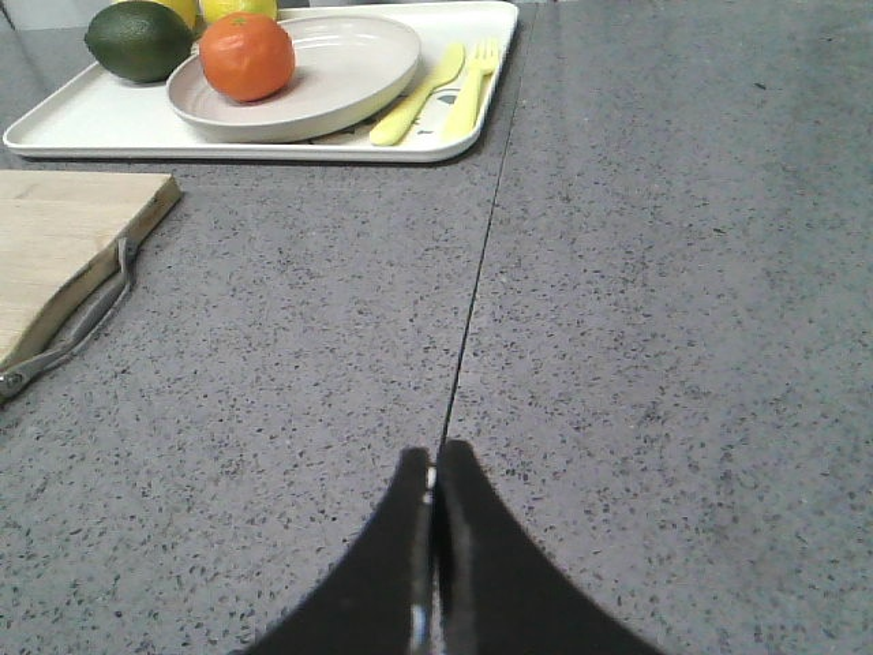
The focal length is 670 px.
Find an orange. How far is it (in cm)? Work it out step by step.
Position in the image: (247, 51)
Edge pixels: (203, 70), (291, 41)
Size in the image = √((291 − 203)² + (70 − 41)²) = 93 px
Physical size ≈ 7.1 cm
Depth = focal length × physical size ÷ size in the image = 670 × 7.1 ÷ 93 = 51.2 cm
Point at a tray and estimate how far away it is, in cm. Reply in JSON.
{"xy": [101, 116], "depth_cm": 56.1}
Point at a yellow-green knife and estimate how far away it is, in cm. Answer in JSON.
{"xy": [389, 130], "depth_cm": 47.3}
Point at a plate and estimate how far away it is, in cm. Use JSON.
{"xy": [356, 60], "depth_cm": 59.0}
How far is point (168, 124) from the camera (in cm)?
53.5
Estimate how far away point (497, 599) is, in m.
0.07
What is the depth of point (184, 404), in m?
0.32
